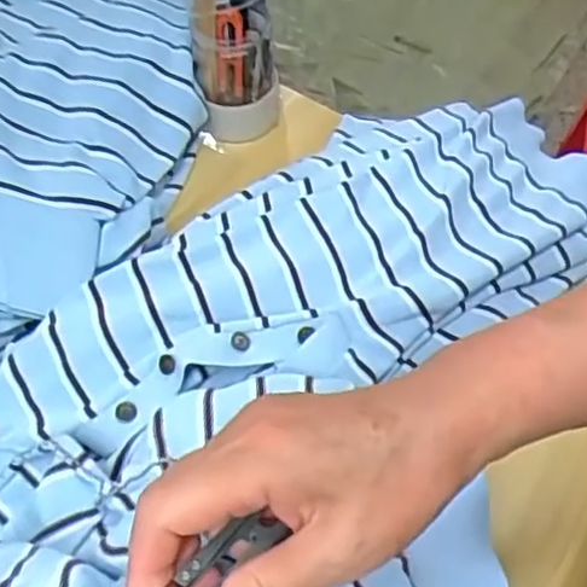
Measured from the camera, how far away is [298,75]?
1851 millimetres

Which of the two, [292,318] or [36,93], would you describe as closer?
[292,318]

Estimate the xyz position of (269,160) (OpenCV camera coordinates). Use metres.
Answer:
(-0.022, -0.126, 0.728)

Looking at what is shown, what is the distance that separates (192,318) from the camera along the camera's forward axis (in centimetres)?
54.8

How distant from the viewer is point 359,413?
0.255 m

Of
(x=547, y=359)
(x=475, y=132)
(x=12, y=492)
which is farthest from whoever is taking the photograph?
(x=475, y=132)

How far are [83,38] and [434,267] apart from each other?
0.375m

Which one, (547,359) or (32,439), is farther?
(32,439)

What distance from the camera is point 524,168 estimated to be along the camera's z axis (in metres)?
0.639

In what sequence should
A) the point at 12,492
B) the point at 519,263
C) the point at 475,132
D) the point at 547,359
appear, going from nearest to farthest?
the point at 547,359 < the point at 12,492 < the point at 519,263 < the point at 475,132

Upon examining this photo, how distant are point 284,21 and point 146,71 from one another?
137.0 cm

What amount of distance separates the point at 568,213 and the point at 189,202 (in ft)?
1.073

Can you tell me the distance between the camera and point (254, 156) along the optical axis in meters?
0.719

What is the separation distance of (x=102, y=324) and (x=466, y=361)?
0.338 m

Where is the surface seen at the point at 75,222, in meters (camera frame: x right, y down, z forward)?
(-0.166, -0.054, 0.599)

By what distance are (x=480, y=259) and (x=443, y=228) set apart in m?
0.036

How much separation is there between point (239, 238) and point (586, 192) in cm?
29.5

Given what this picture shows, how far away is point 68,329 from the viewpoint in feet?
1.818

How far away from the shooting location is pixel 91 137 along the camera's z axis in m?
0.637

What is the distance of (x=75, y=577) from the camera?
0.380 meters

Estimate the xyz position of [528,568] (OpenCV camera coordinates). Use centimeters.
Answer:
(16.3, 19.0, 54.0)

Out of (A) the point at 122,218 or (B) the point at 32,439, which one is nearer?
(B) the point at 32,439

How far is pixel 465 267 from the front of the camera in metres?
0.572
